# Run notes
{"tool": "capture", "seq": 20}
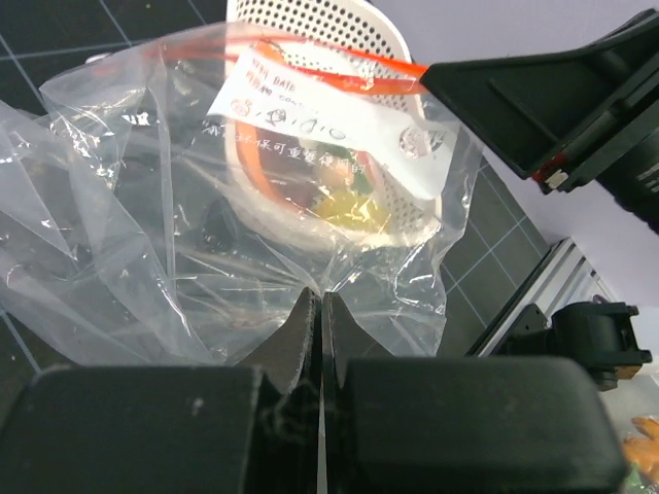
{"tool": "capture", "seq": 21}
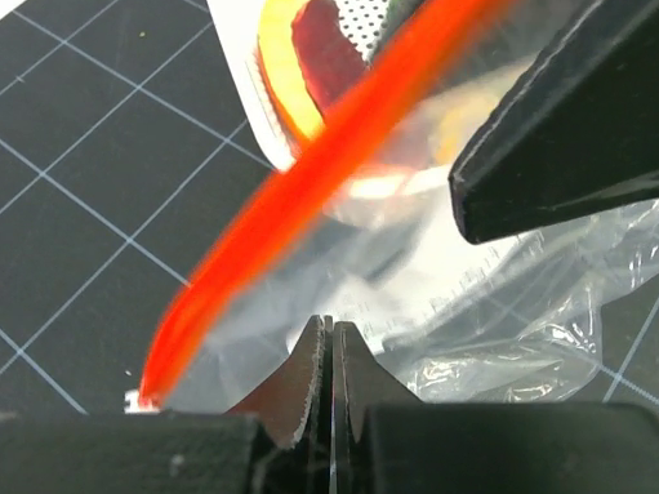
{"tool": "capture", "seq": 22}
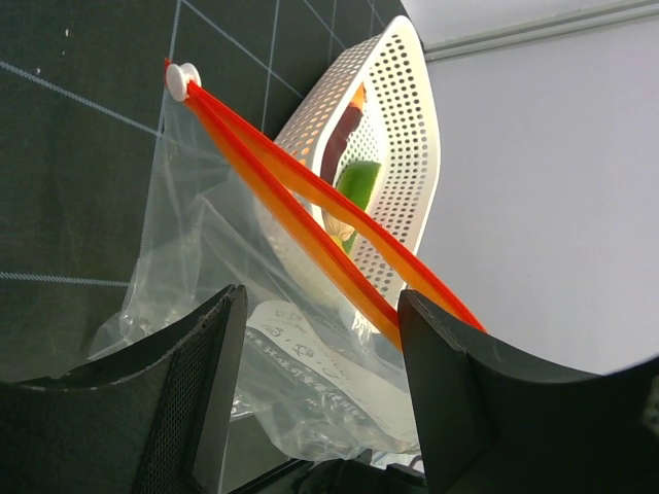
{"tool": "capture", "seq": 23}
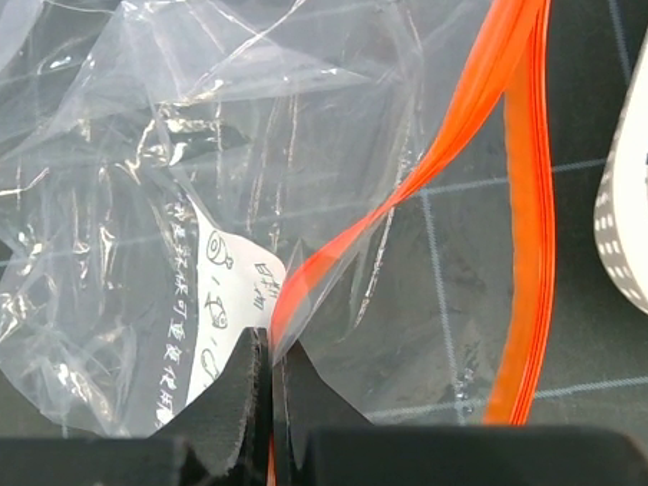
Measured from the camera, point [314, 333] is 28.8 cm away.
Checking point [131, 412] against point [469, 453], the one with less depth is point [469, 453].
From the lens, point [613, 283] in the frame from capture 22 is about 64.8 cm away.
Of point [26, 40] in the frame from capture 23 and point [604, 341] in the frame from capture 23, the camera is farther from point [26, 40] in the frame from capture 23.
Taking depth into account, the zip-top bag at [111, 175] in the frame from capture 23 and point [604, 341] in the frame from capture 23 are 26.5 cm apart.
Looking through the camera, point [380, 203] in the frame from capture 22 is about 58.1 cm away.
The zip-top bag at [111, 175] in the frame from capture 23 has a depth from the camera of 30.0 cm.
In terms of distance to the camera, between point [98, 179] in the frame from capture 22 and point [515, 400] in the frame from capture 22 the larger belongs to point [98, 179] in the frame from capture 22.
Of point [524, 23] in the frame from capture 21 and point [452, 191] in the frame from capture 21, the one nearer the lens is point [452, 191] in the frame from capture 21.
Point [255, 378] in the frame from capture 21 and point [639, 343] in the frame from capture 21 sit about 23.7 cm from each other.
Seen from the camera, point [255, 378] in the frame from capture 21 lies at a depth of 31.6 cm.
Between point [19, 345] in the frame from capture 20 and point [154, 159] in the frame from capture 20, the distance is 16.5 cm.
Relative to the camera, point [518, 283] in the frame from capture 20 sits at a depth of 59.6 cm.
